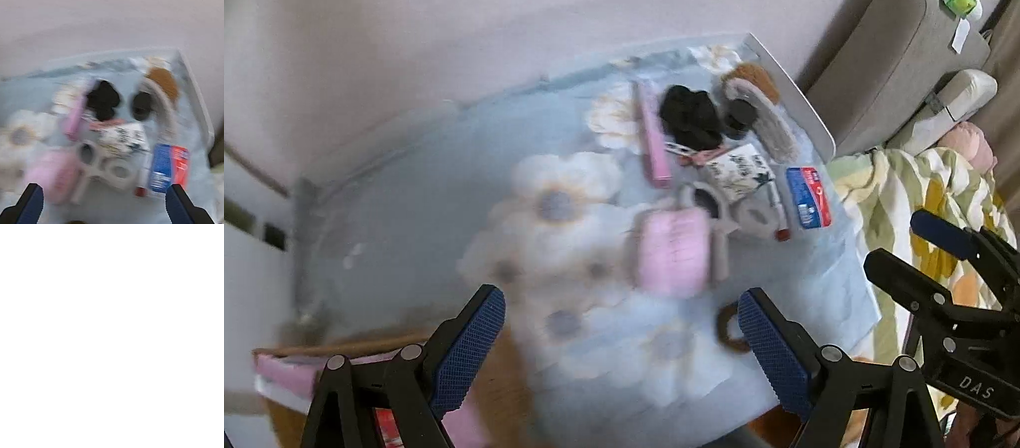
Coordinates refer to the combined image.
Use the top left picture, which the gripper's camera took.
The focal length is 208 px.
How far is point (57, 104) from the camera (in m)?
0.361
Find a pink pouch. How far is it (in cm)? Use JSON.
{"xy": [54, 175], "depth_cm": 26.2}
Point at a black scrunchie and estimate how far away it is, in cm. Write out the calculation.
Position in the image: (103, 101)
Opposite edges: (94, 115), (113, 87)
Size in the image = √((113 − 94)² + (115 − 87)²) = 34 px
Physical size ≈ 5.3 cm
Depth = focal length × physical size ÷ size in the image = 208 × 5.3 ÷ 34 = 32.4 cm
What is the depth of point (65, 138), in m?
0.317
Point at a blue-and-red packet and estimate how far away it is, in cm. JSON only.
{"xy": [169, 170], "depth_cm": 24.0}
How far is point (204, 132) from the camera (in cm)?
27.7
